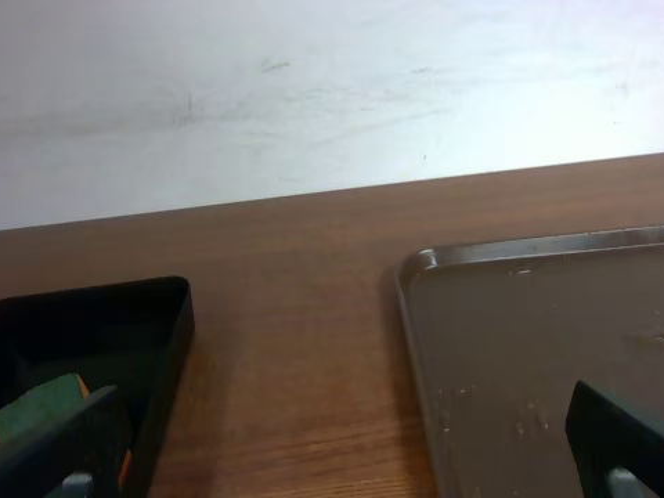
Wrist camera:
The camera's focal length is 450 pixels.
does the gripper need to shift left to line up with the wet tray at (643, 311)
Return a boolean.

false

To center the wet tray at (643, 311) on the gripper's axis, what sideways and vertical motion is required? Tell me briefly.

Move 23.1 cm to the right and 12.6 cm down.

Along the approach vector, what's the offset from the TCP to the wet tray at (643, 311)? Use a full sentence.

Measured along the approach axis, the fingertips are short of the wet tray at (643, 311) by 22.5 cm.

